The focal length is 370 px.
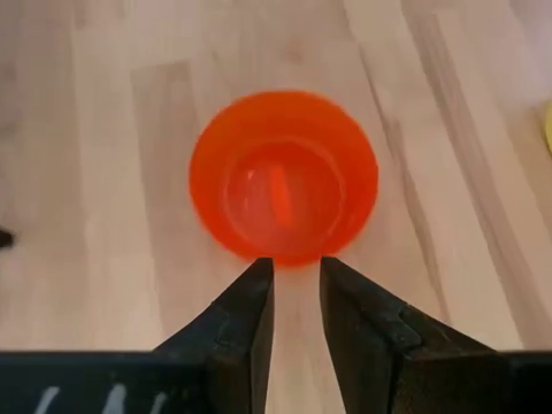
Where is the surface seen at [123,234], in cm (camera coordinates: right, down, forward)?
(-11.1, 2.0, 26.9)

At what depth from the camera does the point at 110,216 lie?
0.27 metres

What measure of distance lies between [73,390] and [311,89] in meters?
0.30

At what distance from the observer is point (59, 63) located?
313mm

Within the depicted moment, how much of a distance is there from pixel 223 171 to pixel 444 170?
6.59 inches

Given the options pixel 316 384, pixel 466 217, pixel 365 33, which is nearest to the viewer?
pixel 316 384

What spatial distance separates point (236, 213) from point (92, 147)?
5.01 inches

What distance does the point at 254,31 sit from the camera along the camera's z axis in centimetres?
32.2

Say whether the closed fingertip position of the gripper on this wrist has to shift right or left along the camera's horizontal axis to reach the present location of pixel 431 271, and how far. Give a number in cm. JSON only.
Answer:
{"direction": "right", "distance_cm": 10.2}

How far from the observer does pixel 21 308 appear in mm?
254

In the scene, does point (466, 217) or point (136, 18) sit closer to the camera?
point (466, 217)

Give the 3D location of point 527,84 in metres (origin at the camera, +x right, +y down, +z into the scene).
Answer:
(0.208, -0.101, 0.310)

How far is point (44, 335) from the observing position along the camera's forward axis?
24.9cm

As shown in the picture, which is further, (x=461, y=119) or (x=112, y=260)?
(x=461, y=119)

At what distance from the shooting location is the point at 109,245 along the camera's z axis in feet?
0.88

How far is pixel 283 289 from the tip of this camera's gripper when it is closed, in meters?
0.15

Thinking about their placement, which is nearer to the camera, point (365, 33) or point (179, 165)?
point (179, 165)

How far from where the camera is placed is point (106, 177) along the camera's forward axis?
0.926 feet

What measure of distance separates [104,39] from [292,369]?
1.015 feet

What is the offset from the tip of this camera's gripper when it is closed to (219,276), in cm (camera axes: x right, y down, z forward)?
(-4.8, 2.9, 15.2)

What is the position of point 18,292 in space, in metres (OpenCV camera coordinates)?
(-0.182, 0.061, 0.257)

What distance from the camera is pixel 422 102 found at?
303mm

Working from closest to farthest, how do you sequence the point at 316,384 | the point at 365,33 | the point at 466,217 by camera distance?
the point at 316,384
the point at 466,217
the point at 365,33

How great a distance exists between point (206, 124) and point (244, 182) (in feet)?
0.19

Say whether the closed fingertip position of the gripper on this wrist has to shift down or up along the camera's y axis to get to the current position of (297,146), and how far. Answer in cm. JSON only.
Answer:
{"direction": "up", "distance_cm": 6.7}

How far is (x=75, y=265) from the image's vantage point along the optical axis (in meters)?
0.26

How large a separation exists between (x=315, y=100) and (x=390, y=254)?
0.397 feet
